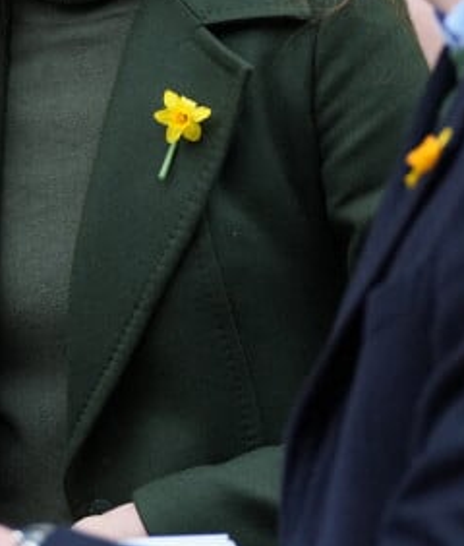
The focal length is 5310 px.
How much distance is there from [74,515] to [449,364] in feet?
7.72

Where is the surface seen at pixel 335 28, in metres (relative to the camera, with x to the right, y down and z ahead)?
(0.13, -0.30, 6.42)

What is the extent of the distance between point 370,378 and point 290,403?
197 centimetres

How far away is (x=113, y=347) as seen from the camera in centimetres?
629

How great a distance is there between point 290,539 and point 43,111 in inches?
81.6

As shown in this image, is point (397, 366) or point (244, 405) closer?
point (397, 366)

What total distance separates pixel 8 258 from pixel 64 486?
0.32 metres

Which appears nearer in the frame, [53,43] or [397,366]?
[397,366]

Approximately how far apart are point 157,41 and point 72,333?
1.39ft

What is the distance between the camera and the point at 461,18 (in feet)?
14.7

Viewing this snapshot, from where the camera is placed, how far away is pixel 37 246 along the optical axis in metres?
6.51

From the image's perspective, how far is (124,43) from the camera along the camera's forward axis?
6.64m

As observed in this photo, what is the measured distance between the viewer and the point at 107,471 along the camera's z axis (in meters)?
6.36

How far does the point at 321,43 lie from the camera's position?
6.41 metres

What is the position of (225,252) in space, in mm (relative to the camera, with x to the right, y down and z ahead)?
(-8, -24, 6310)

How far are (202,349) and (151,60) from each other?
1.37 ft

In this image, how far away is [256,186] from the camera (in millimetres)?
6366

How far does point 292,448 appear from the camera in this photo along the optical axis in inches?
183

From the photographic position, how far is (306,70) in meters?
6.40

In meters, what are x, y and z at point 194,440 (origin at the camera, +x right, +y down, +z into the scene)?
(-0.04, 0.20, 6.32)
